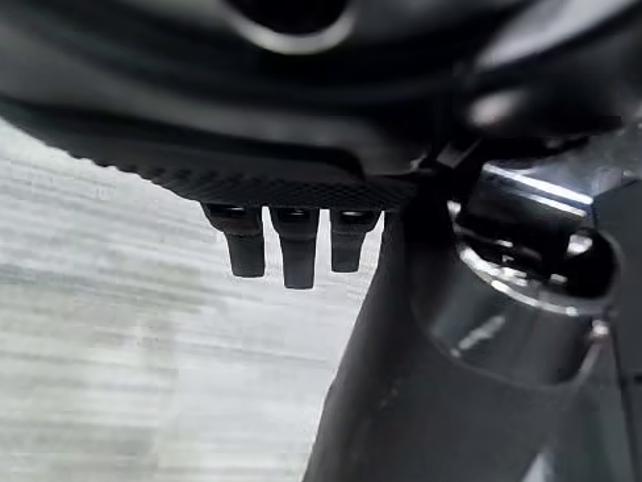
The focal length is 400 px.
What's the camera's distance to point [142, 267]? approx. 60.4 cm
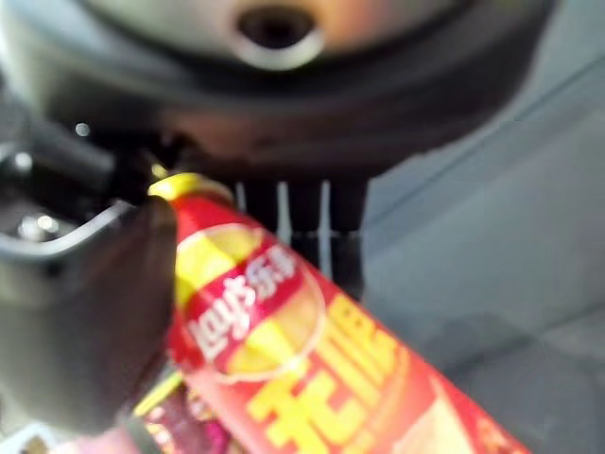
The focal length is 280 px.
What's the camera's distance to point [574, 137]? approx. 25.9 cm
